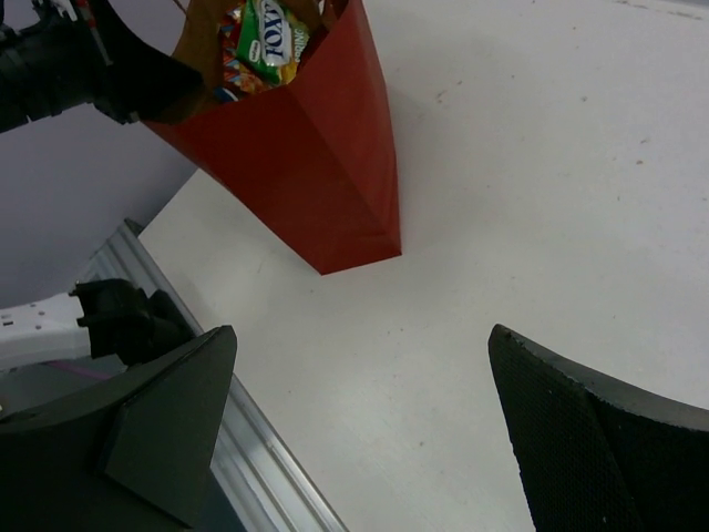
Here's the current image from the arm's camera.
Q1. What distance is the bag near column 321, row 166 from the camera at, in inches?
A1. around 15.2 inches

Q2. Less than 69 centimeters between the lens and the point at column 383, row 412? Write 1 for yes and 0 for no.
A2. 1

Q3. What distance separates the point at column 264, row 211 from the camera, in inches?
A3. around 17.5 inches

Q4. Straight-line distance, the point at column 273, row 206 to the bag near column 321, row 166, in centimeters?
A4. around 8.0 centimeters

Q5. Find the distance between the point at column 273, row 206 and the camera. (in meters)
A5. around 0.438 meters

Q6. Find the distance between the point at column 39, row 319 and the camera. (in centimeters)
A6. around 45.9 centimeters

